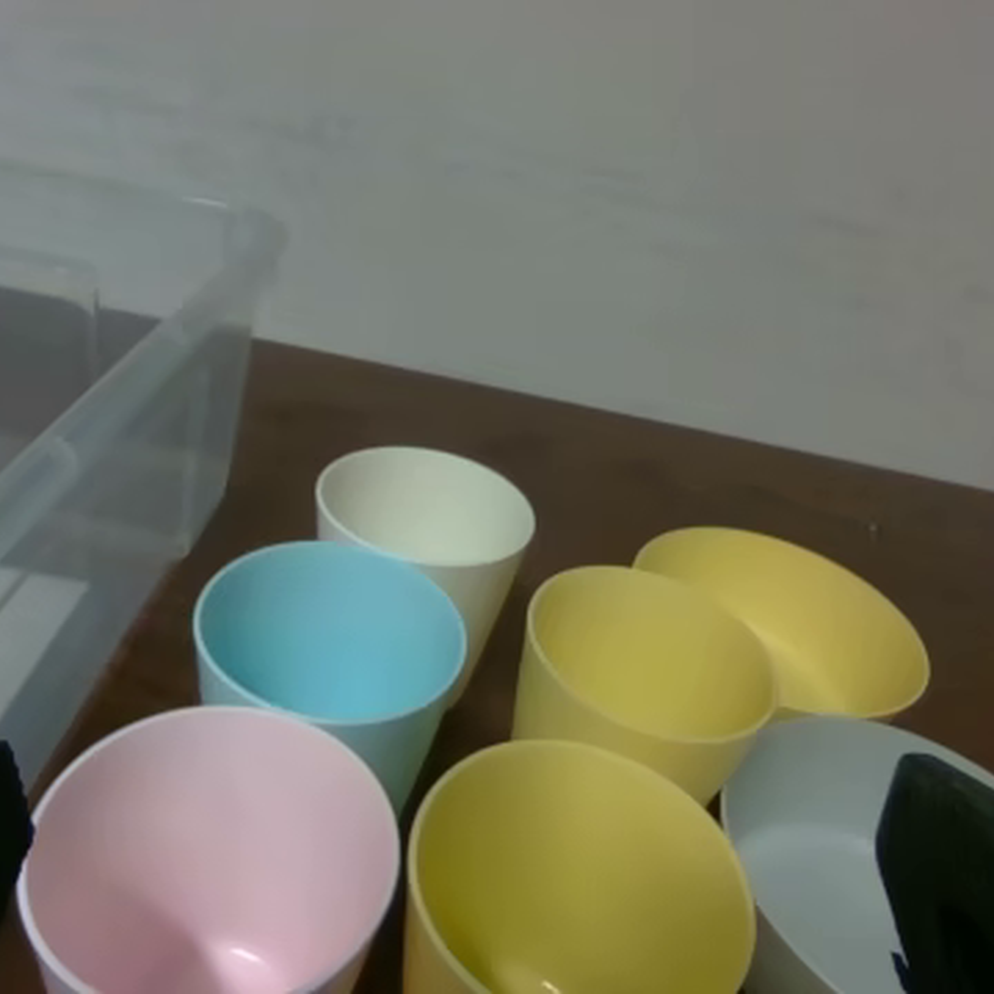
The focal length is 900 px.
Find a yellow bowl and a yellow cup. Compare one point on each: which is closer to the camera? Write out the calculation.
Yellow bowl: at (647, 666), depth ≈ 31.1 cm
Yellow cup: at (843, 644), depth ≈ 39.2 cm
Compare the depths: 31.1 < 39.2
Closer to the camera: yellow bowl
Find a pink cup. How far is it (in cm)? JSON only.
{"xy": [211, 868], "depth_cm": 23.6}
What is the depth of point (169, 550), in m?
0.38
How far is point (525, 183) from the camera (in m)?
0.55
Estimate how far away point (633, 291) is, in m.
0.57
